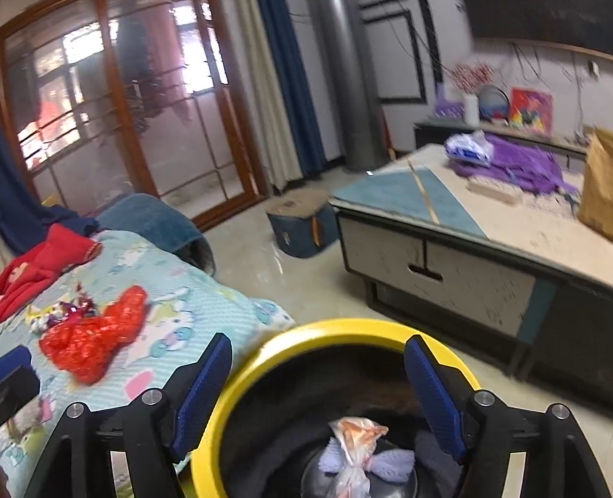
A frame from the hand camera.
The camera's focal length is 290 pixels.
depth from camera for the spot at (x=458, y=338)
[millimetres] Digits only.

779

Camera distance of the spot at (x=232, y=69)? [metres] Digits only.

1.812

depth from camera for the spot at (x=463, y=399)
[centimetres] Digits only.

6.9

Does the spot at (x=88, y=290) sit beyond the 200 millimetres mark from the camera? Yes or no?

yes

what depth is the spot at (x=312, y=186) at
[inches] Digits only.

87.8

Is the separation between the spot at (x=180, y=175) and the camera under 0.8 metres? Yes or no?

no

